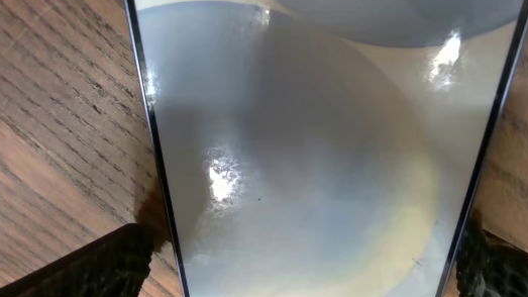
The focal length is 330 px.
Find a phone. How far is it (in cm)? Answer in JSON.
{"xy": [328, 52], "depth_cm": 6.5}
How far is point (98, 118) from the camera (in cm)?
8.2
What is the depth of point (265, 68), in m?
0.067
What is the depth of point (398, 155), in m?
0.075
